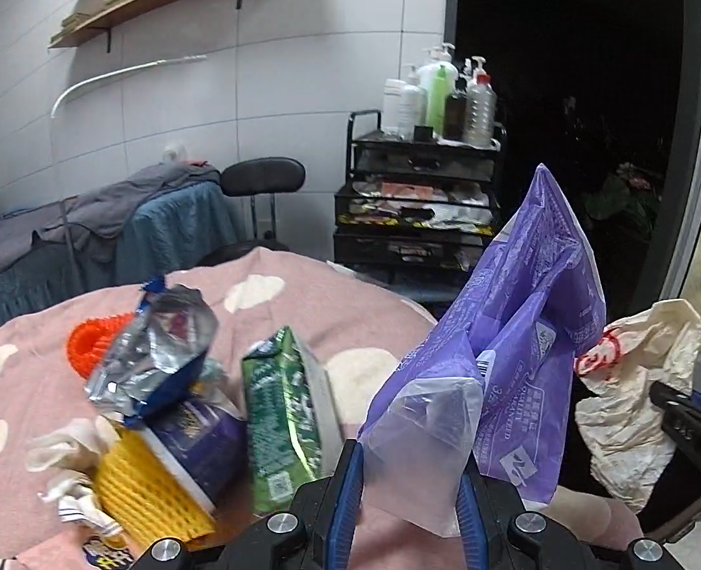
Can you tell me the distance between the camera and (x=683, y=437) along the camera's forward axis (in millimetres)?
144

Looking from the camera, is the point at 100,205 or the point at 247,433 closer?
the point at 247,433

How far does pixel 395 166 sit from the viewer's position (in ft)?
2.850

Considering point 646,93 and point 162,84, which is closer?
point 162,84

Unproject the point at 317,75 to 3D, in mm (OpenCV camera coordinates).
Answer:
(-138, -738, 1241)

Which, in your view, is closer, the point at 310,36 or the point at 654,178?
the point at 310,36

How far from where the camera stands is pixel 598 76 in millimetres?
1843

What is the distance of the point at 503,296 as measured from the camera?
0.431 feet

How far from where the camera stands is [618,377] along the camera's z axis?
0.866 ft

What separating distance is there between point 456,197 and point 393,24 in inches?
30.25

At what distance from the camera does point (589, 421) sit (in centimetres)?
25.6

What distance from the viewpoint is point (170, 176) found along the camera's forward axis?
1.132 meters

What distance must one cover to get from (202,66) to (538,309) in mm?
1592

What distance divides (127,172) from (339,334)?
1670 millimetres

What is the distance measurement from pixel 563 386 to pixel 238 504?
0.206 metres

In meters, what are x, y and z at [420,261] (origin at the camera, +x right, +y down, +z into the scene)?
(0.134, -0.046, 0.757)

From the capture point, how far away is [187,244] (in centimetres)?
112.7

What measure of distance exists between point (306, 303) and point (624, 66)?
2.619 m

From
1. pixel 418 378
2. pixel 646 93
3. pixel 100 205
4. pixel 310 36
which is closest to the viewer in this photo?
pixel 418 378

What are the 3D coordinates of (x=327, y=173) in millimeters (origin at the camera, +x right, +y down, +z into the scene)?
(-91, -406, 1388)

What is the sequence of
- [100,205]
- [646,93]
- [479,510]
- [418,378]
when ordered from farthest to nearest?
[646,93] > [100,205] > [418,378] > [479,510]

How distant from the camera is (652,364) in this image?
0.797 ft

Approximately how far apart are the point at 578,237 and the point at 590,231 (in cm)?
210.4
